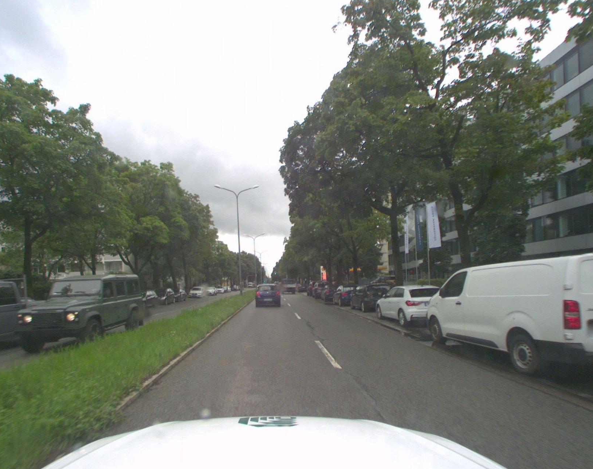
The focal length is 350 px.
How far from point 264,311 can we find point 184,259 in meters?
36.9

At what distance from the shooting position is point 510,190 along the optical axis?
14059 millimetres

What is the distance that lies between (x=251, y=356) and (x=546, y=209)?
36.7 m

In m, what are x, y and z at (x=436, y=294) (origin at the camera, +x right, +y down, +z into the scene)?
(3.54, 1.56, 9.44)

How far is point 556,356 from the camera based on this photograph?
5489mm

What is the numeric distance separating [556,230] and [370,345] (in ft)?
122

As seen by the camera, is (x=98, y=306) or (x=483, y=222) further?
(x=483, y=222)

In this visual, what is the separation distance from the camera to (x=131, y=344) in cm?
592

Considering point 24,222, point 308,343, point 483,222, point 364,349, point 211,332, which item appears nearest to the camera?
point 364,349

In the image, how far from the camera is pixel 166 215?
122 ft

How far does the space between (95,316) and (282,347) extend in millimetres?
4992

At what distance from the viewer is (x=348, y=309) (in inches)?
795

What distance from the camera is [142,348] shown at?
608cm

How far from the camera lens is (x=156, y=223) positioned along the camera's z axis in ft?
100

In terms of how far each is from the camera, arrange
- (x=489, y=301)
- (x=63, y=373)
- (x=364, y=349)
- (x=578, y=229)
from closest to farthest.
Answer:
(x=63, y=373) → (x=489, y=301) → (x=364, y=349) → (x=578, y=229)

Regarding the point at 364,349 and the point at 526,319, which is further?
the point at 364,349

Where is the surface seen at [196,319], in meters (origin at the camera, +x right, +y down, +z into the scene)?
(-3.43, 2.81, 11.42)

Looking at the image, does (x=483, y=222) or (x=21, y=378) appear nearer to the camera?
(x=21, y=378)

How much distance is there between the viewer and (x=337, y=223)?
31.7 metres

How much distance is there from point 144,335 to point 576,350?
25.6ft

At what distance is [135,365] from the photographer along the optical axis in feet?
16.2

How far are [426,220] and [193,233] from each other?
29.3 meters

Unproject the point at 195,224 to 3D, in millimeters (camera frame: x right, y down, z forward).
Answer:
(-11213, -1023, 38281)
